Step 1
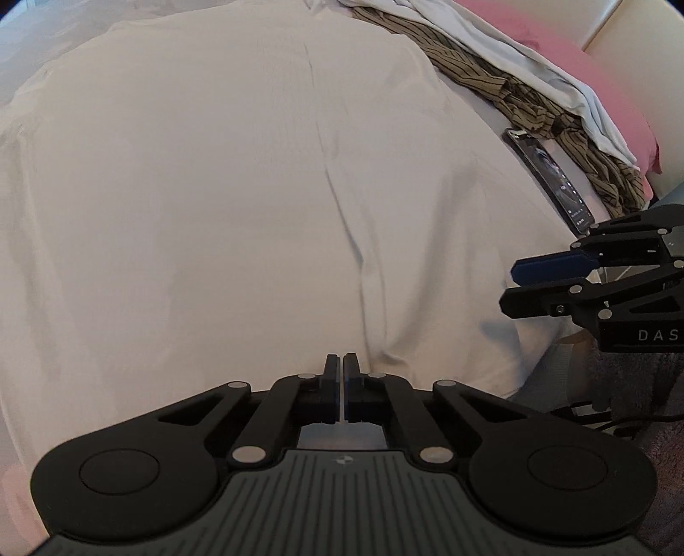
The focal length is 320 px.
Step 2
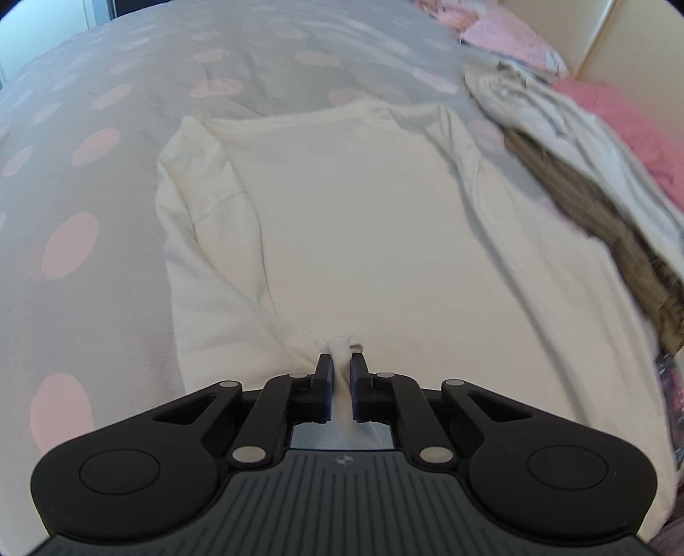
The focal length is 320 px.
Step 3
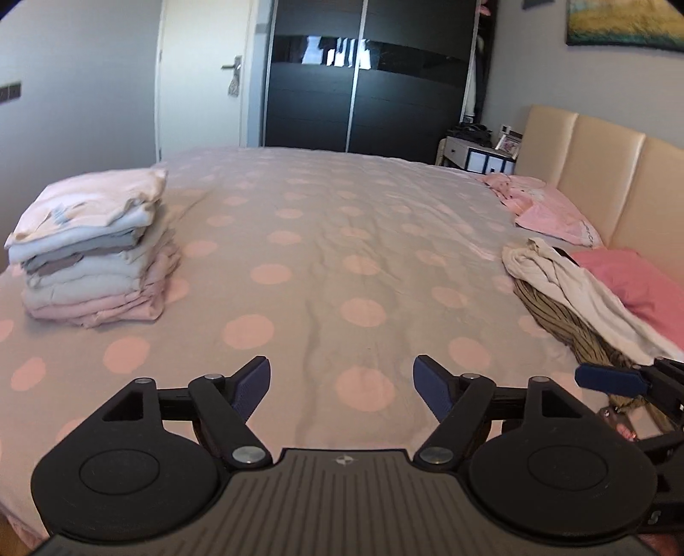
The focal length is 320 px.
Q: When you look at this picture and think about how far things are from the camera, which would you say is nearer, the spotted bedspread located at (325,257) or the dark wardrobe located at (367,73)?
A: spotted bedspread
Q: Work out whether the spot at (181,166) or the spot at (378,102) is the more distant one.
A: spot at (378,102)
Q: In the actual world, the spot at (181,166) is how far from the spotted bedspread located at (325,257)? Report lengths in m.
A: 0.964
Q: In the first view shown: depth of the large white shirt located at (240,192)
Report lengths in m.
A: 0.197
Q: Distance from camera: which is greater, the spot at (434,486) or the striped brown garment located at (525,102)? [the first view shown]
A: striped brown garment located at (525,102)
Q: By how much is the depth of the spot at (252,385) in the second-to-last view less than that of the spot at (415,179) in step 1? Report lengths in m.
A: 0.087
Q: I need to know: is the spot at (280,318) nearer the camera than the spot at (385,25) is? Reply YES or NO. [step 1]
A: YES
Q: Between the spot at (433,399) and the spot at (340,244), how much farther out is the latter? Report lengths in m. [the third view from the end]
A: 0.106
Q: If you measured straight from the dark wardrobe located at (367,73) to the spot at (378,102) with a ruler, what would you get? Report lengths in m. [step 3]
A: 0.262
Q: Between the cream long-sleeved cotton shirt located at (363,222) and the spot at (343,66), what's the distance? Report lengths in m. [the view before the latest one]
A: 0.324
